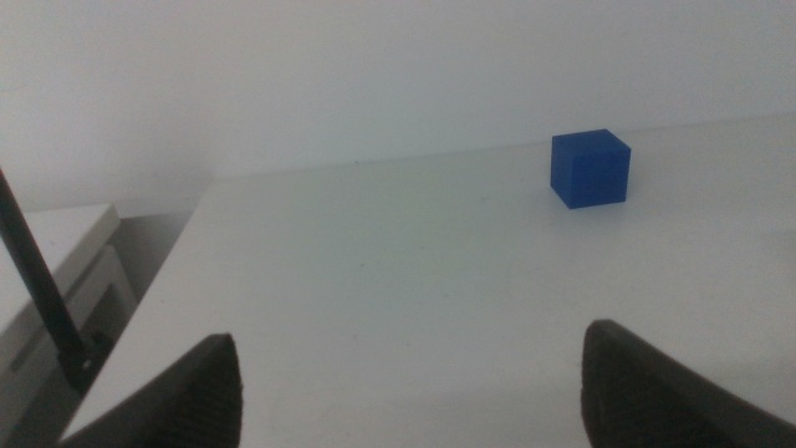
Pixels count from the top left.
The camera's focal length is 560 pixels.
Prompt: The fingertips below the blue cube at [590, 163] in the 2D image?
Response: Yes.

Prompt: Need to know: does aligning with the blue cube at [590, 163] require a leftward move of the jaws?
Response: No

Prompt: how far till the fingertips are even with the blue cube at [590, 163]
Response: Approximately 14.5 in.

